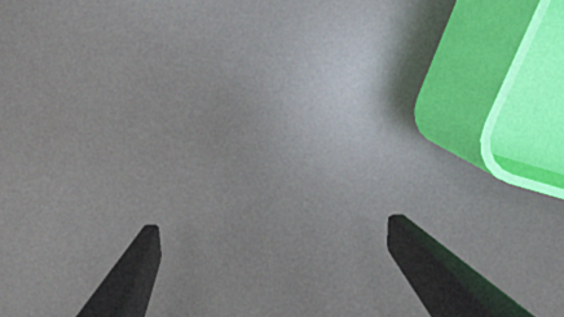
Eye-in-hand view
[INFO] camera-to-point (127, 230) distance: 21.7 cm
[INFO] point (10, 67) distance to camera: 18.5 cm
[INFO] farther one between point (457, 22) and point (536, 21): point (457, 22)
[INFO] point (406, 17) → point (127, 230) length: 16.9 cm
[INFO] point (383, 36) distance to camera: 20.7 cm
